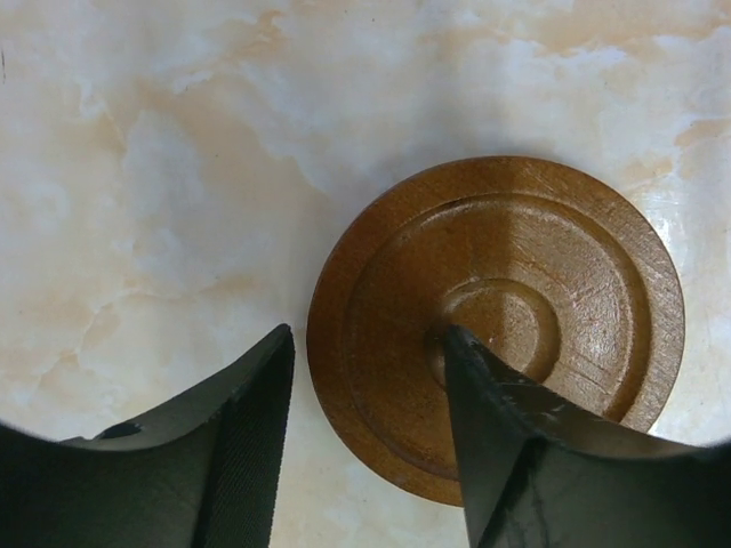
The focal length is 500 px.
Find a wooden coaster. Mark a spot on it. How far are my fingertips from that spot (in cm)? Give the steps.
Where the fingertips would meet: pixel (369, 338), depth ≈ 14.9 cm
Wooden coaster: pixel (504, 248), depth ≈ 14.0 cm
Forward = object depth - fingertip depth = 14.0 - 14.9 = -0.9 cm
Right of the fingertips ≈ 3.8 cm
Down from the fingertips ≈ -2.7 cm
Total distance = √(forward² + right² + down²) = √((-0.9)² + 3.8² + (-2.7)²) = 4.7 cm
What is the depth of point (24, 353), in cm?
16.4
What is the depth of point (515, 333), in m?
0.147
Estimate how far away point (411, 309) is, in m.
0.146
